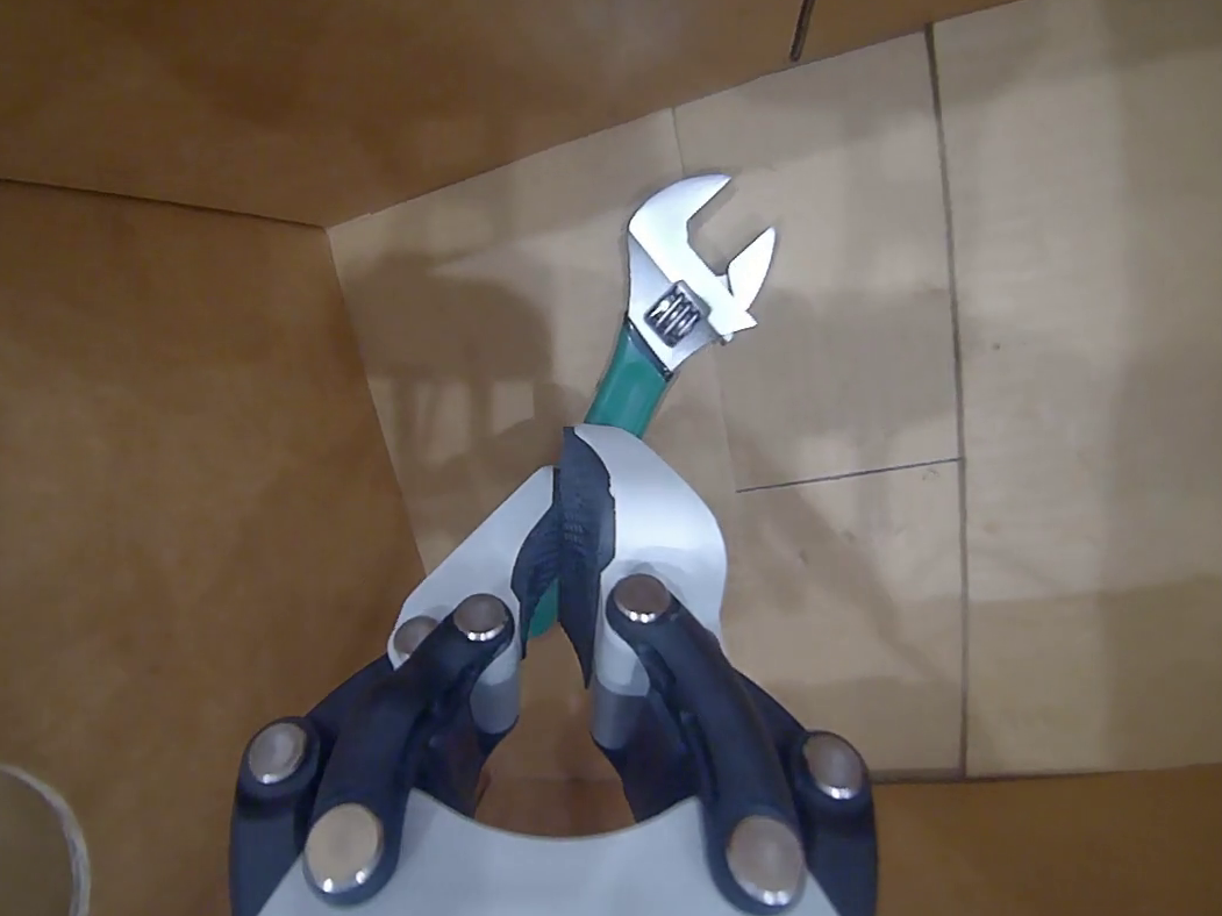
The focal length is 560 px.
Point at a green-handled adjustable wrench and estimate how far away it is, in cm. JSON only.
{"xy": [684, 306], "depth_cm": 14.9}
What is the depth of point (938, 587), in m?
0.164
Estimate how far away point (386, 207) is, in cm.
17.2
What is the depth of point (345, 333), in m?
0.182
